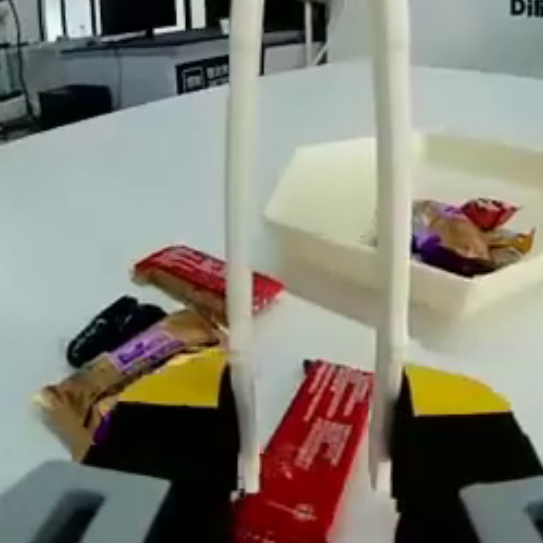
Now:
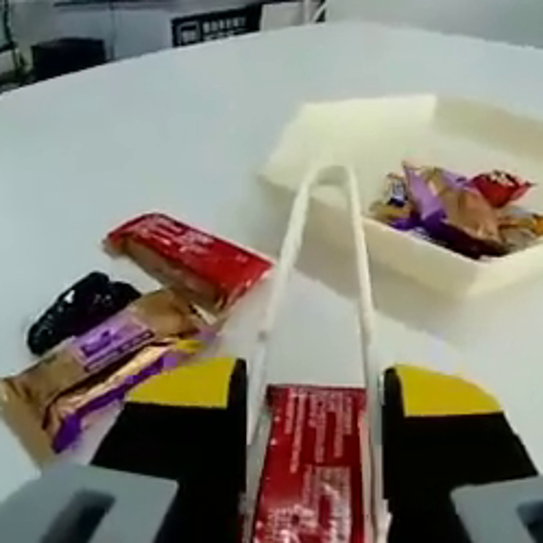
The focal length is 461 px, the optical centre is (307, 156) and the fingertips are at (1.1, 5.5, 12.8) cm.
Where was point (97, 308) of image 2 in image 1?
[128, 326]
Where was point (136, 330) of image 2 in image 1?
[166, 341]
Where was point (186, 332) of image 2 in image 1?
[211, 342]
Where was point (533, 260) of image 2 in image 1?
[522, 275]
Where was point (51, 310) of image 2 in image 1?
[87, 329]
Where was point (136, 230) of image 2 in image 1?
[160, 260]
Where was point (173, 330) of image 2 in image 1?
[200, 340]
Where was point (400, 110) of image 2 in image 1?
[396, 147]
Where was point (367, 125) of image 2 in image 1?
[365, 162]
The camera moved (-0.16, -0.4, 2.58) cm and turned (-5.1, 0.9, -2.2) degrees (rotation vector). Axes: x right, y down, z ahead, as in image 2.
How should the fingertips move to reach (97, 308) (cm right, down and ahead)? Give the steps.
In image 1: (128, 326)
Lens distortion: large, but it mostly cancels out here
With the camera's turn undone = (128, 326) rotated by (5.1, -0.9, 2.2) degrees = (119, 275)
Disparity in y = 275 − 308 = -33 px
Pixels from centre = 275 − 156 = 119 px
Depth = (focal length × move down − pixels from centre × move ahead) ÷ disparity = (461 × (-0.4) − 119 × 2.58) ÷ (-33) = (-184.4 − 307.02) ÷ (-33) = -491.42 ÷ (-33) = 14.9 cm
Right of the camera ≈ -7.7 cm
Down from the camera ≈ 5.6 cm
Offset = (right, down, depth) − fingertips = (-7.7, 5.6, 14.9) − (1.1, 5.5, 12.8) = (-8.8, 0.1, 2.1) cm
Between the fingers? no
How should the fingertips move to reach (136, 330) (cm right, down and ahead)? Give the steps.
In image 1: (166, 341)
Lens distortion: large, but it mostly cancels out here
With the camera's turn undone = (166, 341) rotated by (5.1, -0.9, 2.2) degrees = (156, 290)
Disparity in y = 290 − 330 = -40 px
Pixels from centre = 290 − 156 = 134 px
Depth = (focal length × move down − pixels from centre × move ahead) ÷ disparity = (461 × (-0.4) − 134 × 2.58) ÷ (-40) = (-184.4 − 345.72) ÷ (-40) = -530.12 ÷ (-40) = 13.3 cm
Right of the camera ≈ -5.5 cm
Down from the camera ≈ 5.5 cm
Offset = (right, down, depth) − fingertips = (-5.5, 5.5, 13.3) − (1.1, 5.5, 12.8) = (-6.6, 0.0, 0.5) cm
Between the fingers? no
